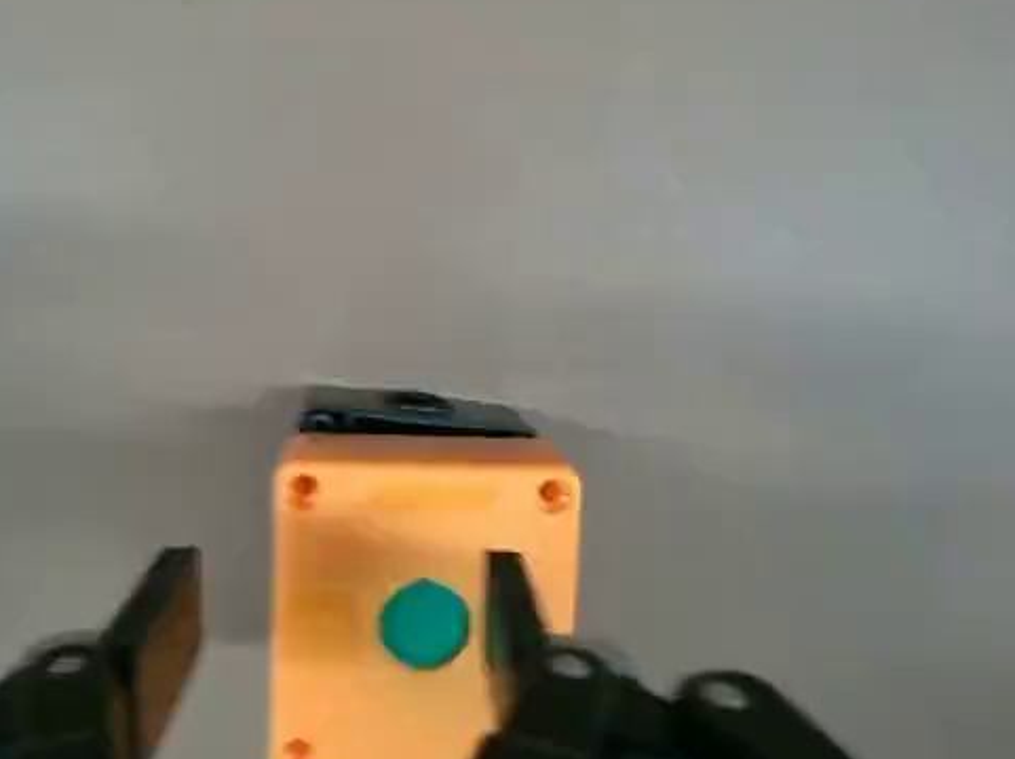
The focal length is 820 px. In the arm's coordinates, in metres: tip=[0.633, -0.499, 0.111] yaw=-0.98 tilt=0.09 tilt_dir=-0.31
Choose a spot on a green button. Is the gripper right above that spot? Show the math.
Green button: pixel (423, 618)
Going straight down, the gripper lands at: (344, 531)
Offset right in the picture ≈ 0.018 m
Offset up in the picture ≈ -0.020 m
Picture right, in the arm's axes = (cos(yaw), sin(yaw)) = (cos(-0.98), sin(-0.98)) = (0.557, -0.830)
Picture up, in the arm's axes = (-sin(yaw), cos(yaw)) = (0.830, 0.557)
Move = offset right * picture right + offset up * picture up = 0.018 * (0.557, -0.830) + (-0.020) * (0.830, 0.557) = (-0.007, -0.026) m
New position = tip + move = (0.633, -0.499) + (-0.007, -0.026) = (0.626, -0.525) m
Distance to move = sqrt((-0.007)^2 + (-0.026)^2) = 0.027 m
Lined up (within 0.02 m)? 0.027 >= 0.02, so no
